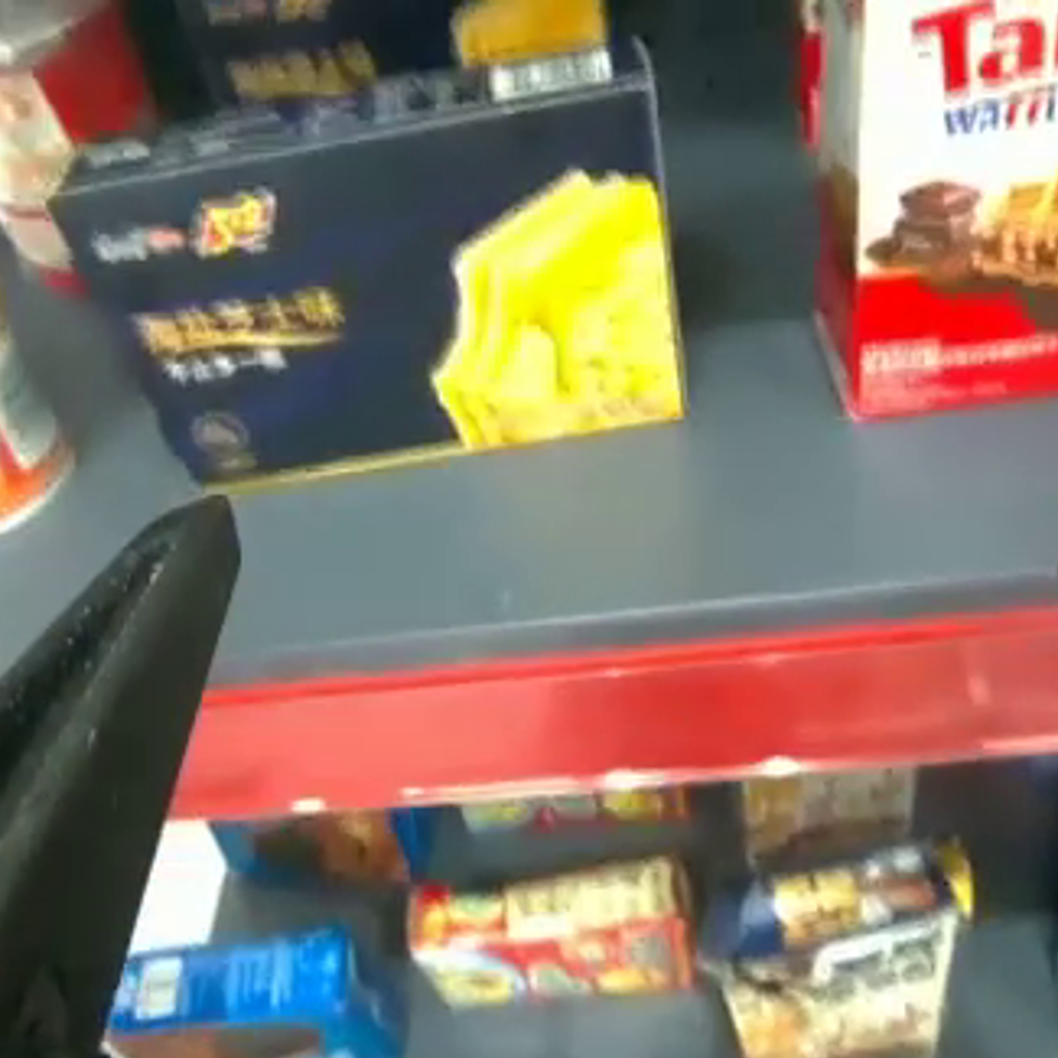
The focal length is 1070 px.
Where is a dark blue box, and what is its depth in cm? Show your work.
Location: (405, 278)
Edge pixels: (119, 317), (669, 227)
Size in pixels = √((669 - 119)² + (317 - 227)²) = 557 px
Actual size ≈ 15.6 cm
Depth = focal length · actual size / size in pixels = 1070 · 15.6 / 557 = 30.0 cm
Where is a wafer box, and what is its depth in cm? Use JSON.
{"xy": [1040, 180], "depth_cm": 26.6}
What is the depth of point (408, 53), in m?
0.420
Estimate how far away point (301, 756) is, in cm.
30.3
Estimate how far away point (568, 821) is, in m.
0.680
